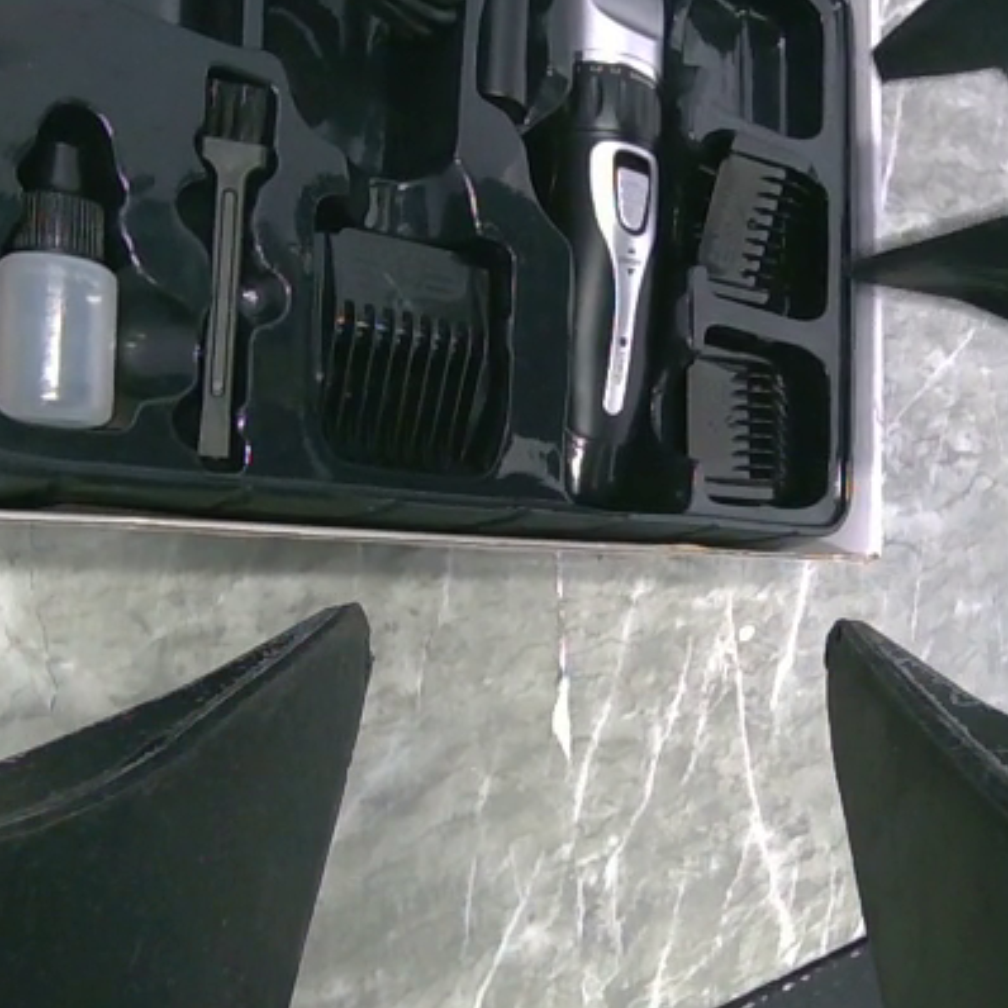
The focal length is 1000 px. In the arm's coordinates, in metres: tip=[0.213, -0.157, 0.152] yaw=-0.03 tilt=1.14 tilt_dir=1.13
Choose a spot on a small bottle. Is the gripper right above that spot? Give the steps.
Small bottle: at (56, 307)
Spot straight below the gripper: (249, 623)
Gap right in the image ≈ -0.059 m
Gap up in the image ≈ 0.059 m
Image right, in the arm's axes = (cos(yaw), sin(yaw)) = (cos(-0.03), sin(-0.03)) = (1.000, -0.030)
Image up, in the arm's axes = (-sin(yaw), cos(yaw)) = (0.030, 1.000)
Move = gap right · image right + gap up · image up = -0.059 · (1.000, -0.030) + 0.059 · (0.030, 1.000) = (-0.057, 0.061) m
Goal = tip + move = (0.213, -0.157) + (-0.057, 0.061) = (0.156, -0.096) m
Length of the move = √((-0.057)² + 0.061²) = 0.083 m
Lined up (within 0.02 m)? 0.083 ≥ 0.02, so no
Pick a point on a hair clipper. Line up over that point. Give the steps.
Hair clipper: at (606, 176)
Spot straight below the gripper: (249, 623)
Gap right in the image ≈ 0.072 m
Gap up in the image ≈ 0.126 m
Image right, in the arm's axes = (cos(yaw), sin(yaw)) = (cos(-0.03), sin(-0.03)) = (1.000, -0.030)
Image up, in the arm's axes = (-sin(yaw), cos(yaw)) = (0.030, 1.000)
Move = gap right · image right + gap up · image up = 0.072 · (1.000, -0.030) + 0.126 · (0.030, 1.000) = (0.076, 0.124) m
Goal = tip + move = (0.213, -0.157) + (0.076, 0.124) = (0.289, -0.033) m
Length of the move = √(0.076² + 0.124²) = 0.145 m
Lined up before moving (within 0.02 m)? 0.145 ≥ 0.02, so no
